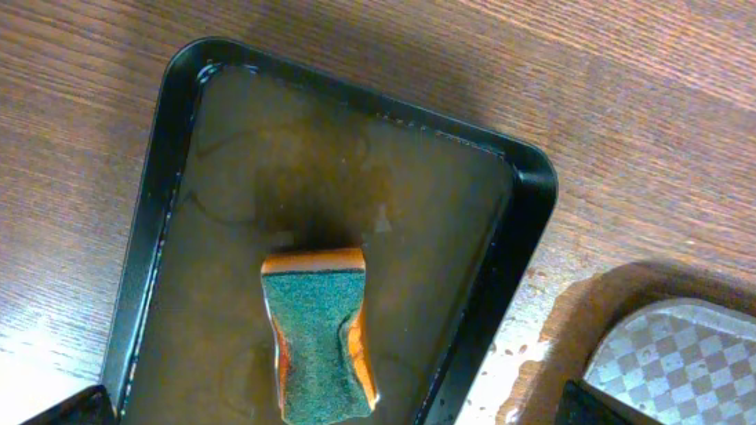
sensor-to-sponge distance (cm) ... 23.7
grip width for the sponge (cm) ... 4.9
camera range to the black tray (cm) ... 24.7
